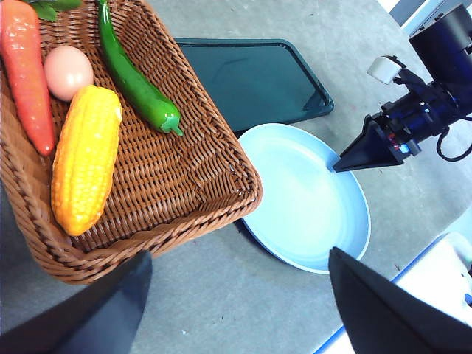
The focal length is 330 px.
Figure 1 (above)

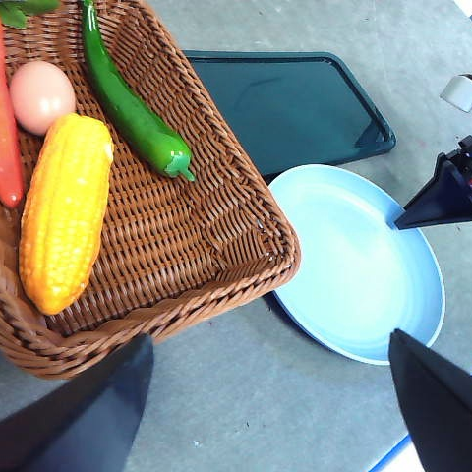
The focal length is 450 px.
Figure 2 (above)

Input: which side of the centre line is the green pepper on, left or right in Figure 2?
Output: Left.
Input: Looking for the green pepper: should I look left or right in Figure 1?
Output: Left.
